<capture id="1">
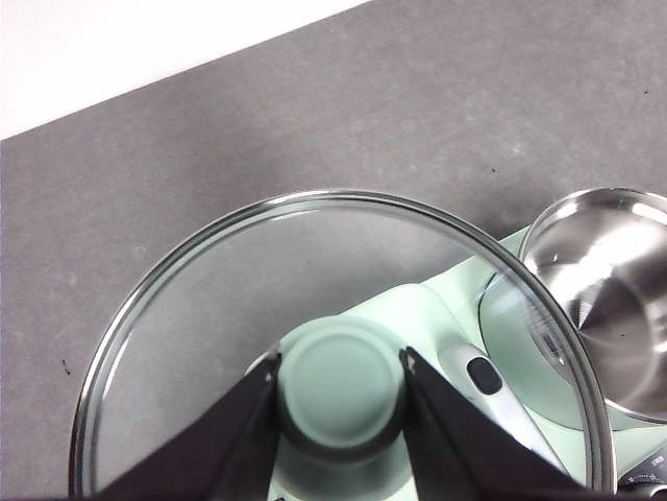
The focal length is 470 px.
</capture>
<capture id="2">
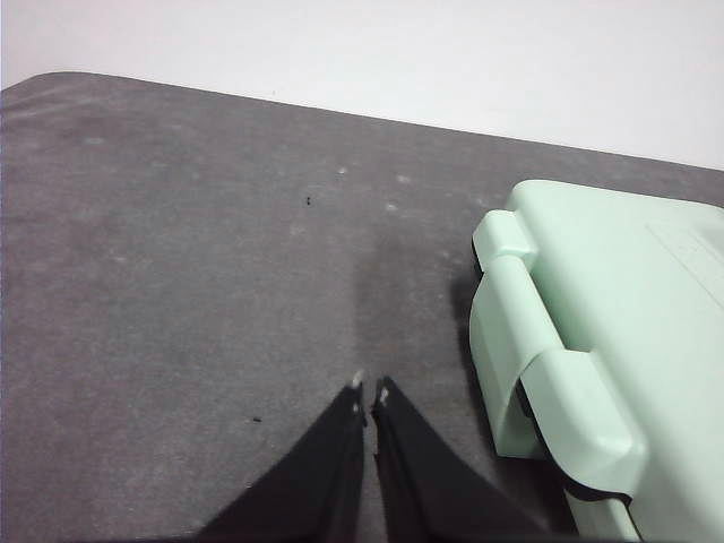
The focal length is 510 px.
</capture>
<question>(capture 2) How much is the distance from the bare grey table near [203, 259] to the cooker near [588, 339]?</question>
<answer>Estimated: 0.256 meters.</answer>
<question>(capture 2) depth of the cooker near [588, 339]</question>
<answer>Approximately 0.217 meters.</answer>
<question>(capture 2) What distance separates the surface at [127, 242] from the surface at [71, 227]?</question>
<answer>Roughly 0.043 meters.</answer>
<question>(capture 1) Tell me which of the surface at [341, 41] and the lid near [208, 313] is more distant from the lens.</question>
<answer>My answer is the surface at [341, 41].</answer>
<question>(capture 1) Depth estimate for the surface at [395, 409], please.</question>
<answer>It's roughly 0.101 meters from the lens.</answer>
